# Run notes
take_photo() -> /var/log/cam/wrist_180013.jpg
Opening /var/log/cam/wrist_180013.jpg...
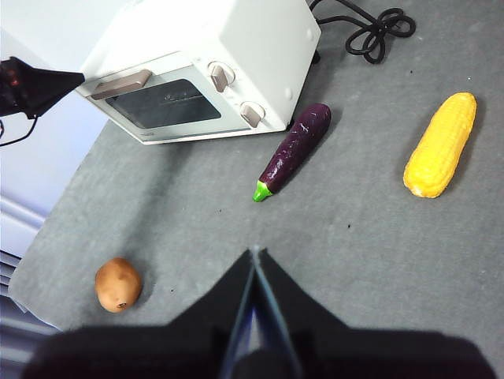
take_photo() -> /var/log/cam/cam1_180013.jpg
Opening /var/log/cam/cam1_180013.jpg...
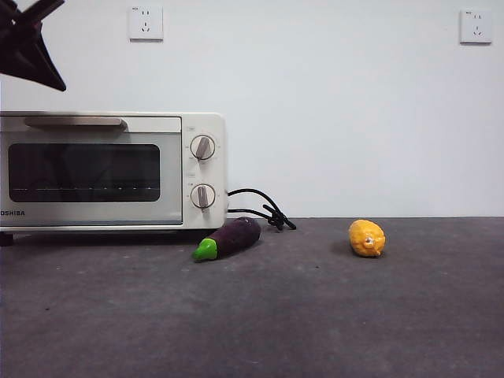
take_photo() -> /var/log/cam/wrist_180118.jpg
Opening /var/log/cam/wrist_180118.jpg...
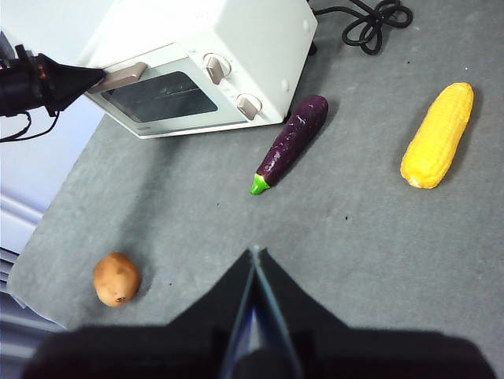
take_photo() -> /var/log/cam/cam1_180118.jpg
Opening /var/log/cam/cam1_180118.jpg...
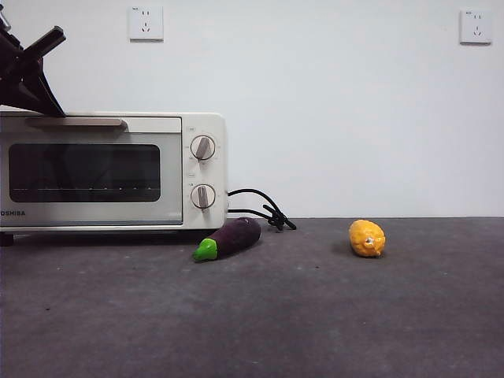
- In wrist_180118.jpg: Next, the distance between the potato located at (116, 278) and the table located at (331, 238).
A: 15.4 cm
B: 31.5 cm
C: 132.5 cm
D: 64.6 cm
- B
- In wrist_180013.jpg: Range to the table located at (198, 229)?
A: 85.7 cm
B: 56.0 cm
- B
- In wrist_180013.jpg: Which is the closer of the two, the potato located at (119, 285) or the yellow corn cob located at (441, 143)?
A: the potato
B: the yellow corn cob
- B
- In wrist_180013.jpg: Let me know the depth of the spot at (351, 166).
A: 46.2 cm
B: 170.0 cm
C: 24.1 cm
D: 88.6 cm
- A
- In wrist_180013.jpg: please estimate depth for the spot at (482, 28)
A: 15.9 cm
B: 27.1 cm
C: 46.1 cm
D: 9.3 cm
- C
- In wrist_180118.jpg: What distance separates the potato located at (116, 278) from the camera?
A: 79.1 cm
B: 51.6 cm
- B
